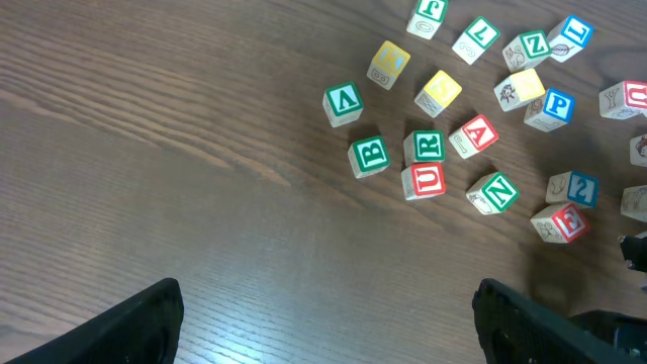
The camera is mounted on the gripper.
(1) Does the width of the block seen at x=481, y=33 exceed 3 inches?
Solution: No
